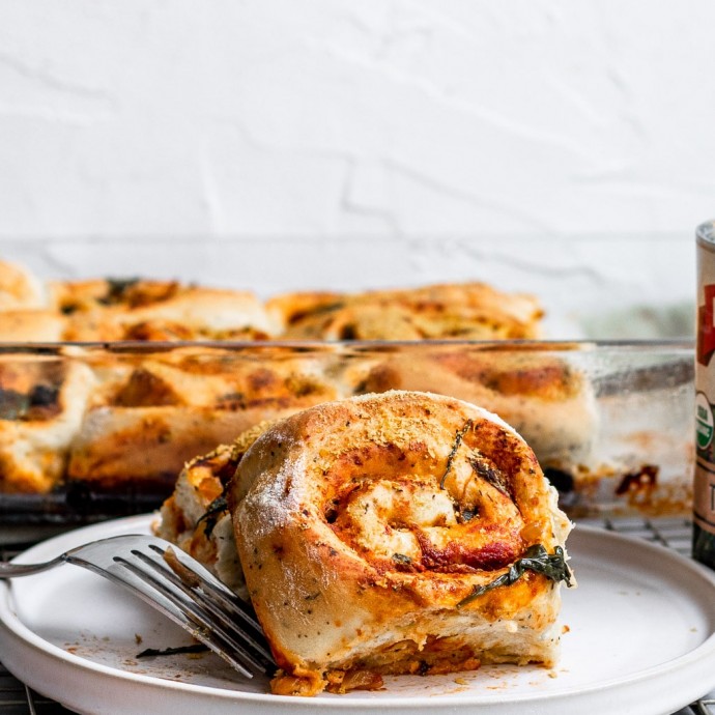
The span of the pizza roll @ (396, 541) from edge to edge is 85 mm.
